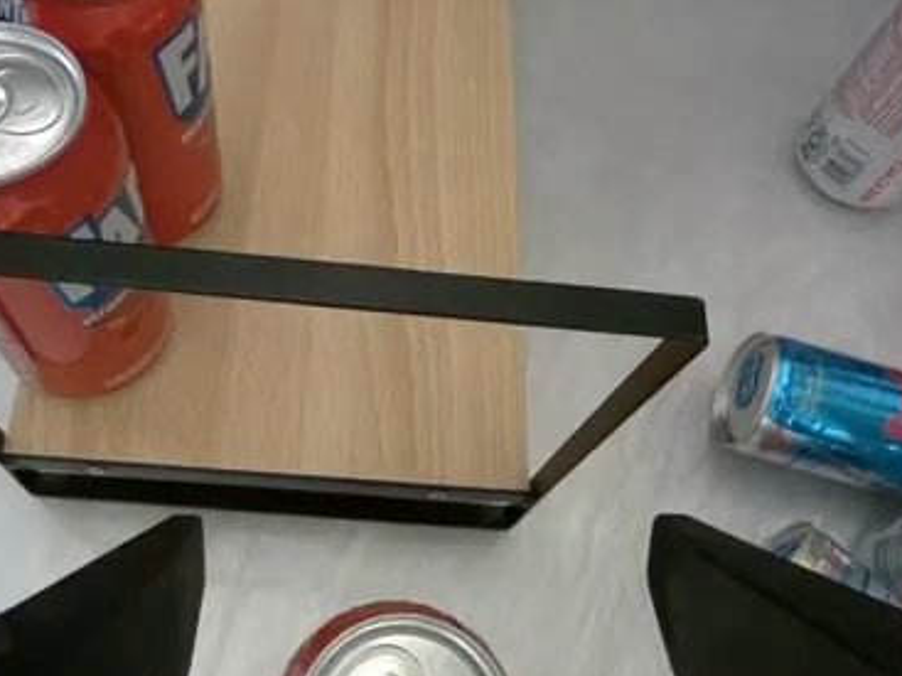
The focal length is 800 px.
- Up or down in image to aim the gripper at the red can at <119, 6>: Up
- the blue can at <849, 421> side relative to gripper (left/right): Right
- left or right from the jaws to the red can at <119, 6>: Left
